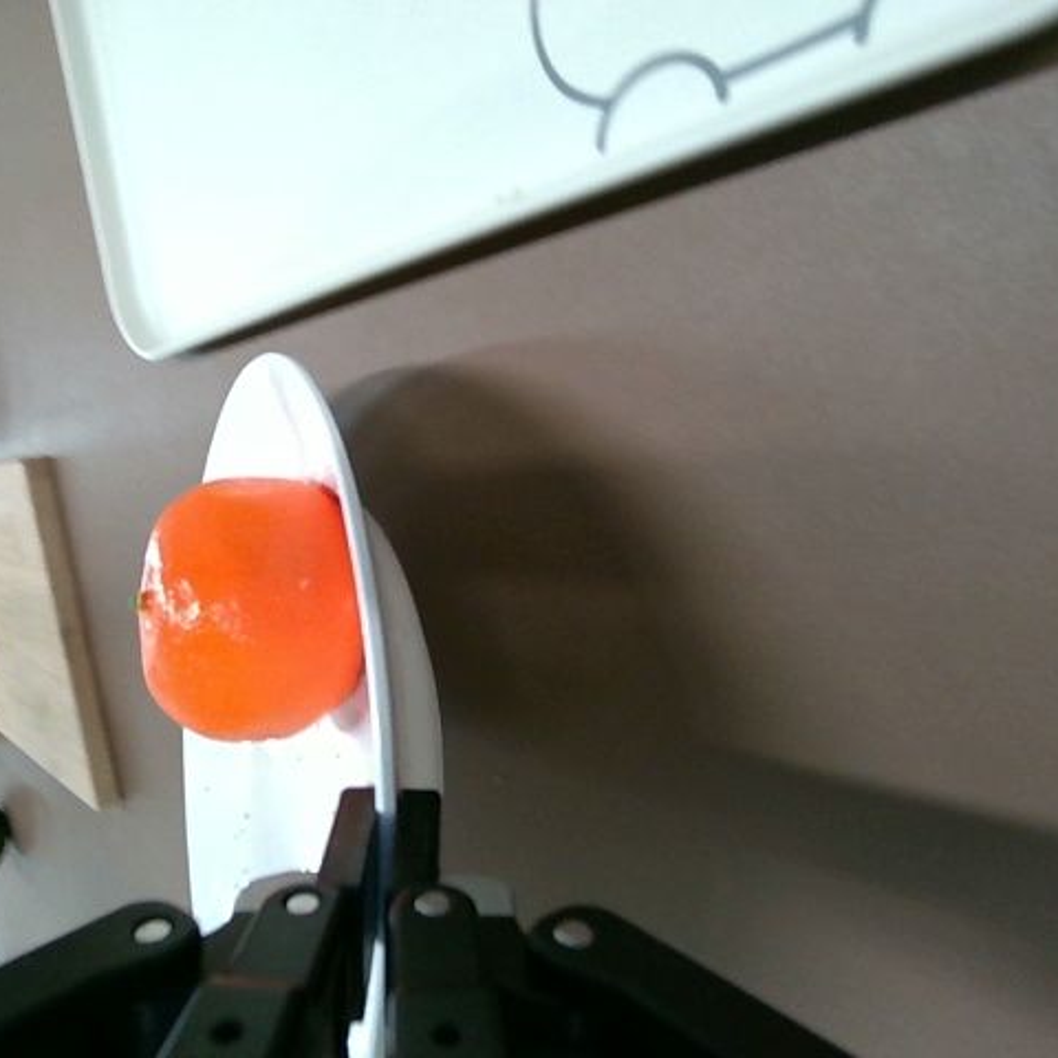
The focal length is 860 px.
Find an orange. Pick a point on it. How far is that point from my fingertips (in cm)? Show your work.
Where the fingertips would meet: pixel (394, 843), depth ≈ 16.4 cm
Orange: pixel (247, 605), depth ≈ 19.1 cm
Forward = object depth - fingertip depth = 19.1 - 16.4 = 2.7 cm
Right of the fingertips ≈ -3.5 cm
Down from the fingertips ≈ -4.4 cm
Distance = sqrt(forward^2 + right^2 + down^2) = sqrt(2.7^2 + (-3.5)^2 + (-4.4)^2) = 6.2 cm
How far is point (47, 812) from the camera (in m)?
0.744
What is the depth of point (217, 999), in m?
0.092
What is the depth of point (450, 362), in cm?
23.7
